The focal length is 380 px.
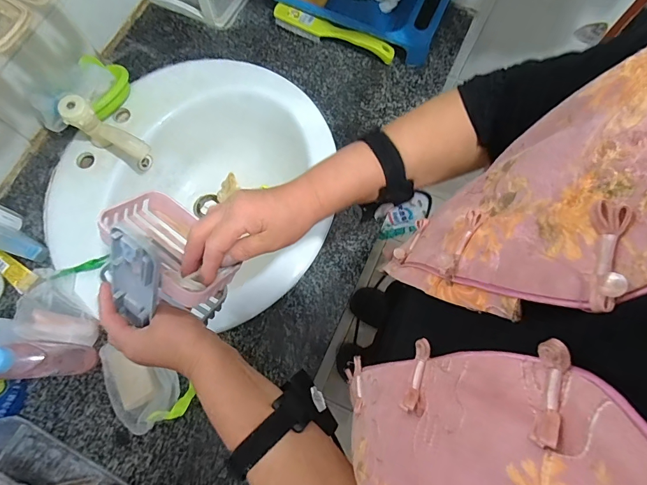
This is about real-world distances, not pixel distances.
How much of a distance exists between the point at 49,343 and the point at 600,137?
0.607m

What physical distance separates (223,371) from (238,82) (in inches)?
20.47

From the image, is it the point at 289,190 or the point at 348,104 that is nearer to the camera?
the point at 289,190

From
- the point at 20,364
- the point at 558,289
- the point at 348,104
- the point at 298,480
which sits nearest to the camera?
the point at 558,289

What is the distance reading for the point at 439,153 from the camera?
0.360 meters

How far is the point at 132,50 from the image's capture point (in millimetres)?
713

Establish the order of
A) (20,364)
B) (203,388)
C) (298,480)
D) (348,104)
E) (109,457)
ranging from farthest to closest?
(348,104) > (109,457) > (20,364) > (203,388) > (298,480)

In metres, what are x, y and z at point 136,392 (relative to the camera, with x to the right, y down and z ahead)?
(-0.260, 0.208, 0.534)

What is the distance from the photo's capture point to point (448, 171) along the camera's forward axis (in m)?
0.384

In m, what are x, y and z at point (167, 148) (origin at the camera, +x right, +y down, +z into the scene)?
(-0.287, -0.173, 0.704)

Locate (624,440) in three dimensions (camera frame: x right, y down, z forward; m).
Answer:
(0.103, 0.068, 0.132)

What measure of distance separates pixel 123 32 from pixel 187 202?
343 mm

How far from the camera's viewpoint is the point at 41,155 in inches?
25.66

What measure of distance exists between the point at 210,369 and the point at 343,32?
2.028 ft

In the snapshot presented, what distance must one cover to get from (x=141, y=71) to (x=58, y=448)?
2.043 ft

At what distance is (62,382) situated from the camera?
1.801ft

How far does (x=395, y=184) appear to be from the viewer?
38.1 cm

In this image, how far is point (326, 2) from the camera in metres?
0.731

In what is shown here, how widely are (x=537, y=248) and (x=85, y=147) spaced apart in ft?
2.266

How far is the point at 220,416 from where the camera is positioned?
33.7 centimetres

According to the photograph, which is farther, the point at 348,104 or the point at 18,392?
the point at 348,104

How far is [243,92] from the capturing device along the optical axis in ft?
2.213

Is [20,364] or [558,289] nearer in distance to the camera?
[558,289]
